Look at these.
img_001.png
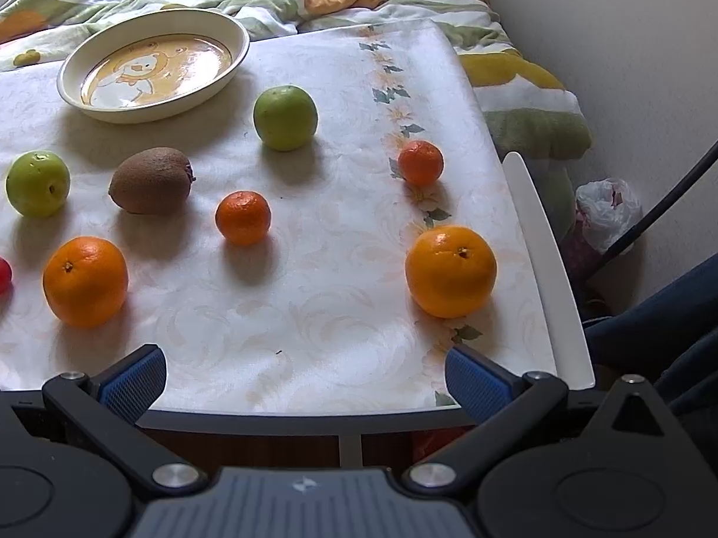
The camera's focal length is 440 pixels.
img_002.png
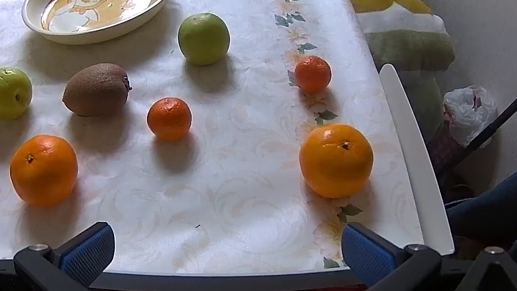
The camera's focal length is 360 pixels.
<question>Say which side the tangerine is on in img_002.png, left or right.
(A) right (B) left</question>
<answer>(B) left</answer>
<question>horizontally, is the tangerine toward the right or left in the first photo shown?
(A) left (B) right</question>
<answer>(A) left</answer>
